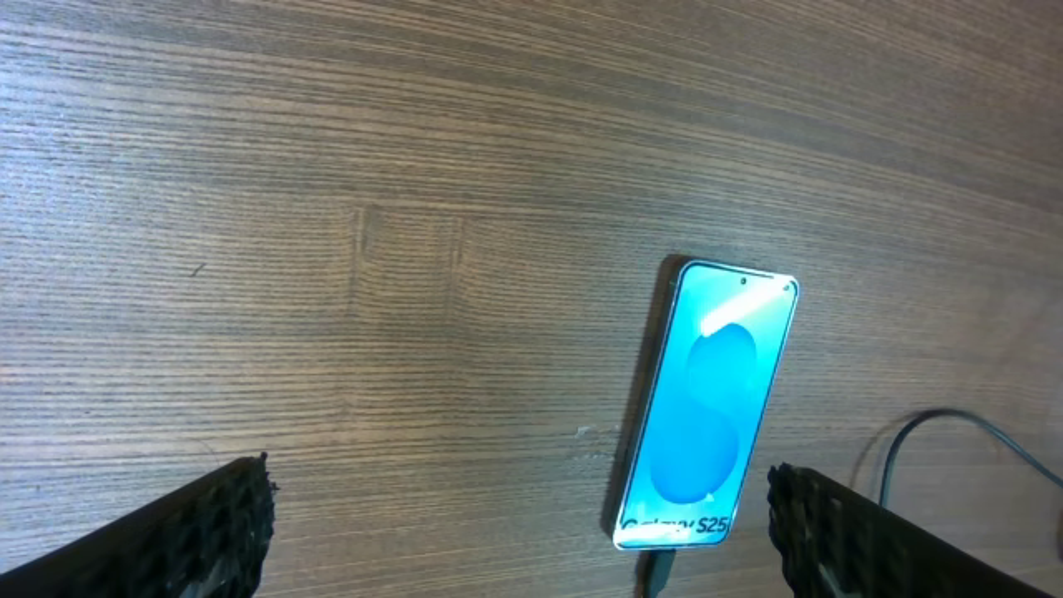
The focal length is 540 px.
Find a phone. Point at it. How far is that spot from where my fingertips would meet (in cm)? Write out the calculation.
Where the fingertips would meet: at (526, 492), depth: about 9.5 cm
Phone: at (728, 309), depth: about 25.1 cm
Forward = object depth - fingertip depth = 25.1 - 9.5 = 15.6 cm
Right of the fingertips: about 9.3 cm
Down from the fingertips: about -3.0 cm
Distance = sqrt(forward^2 + right^2 + down^2) = sqrt(15.6^2 + 9.3^2 + (-3.0)^2) = 18.4 cm
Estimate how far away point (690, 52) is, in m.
0.23
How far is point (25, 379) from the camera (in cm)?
17.2
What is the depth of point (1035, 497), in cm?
40.0
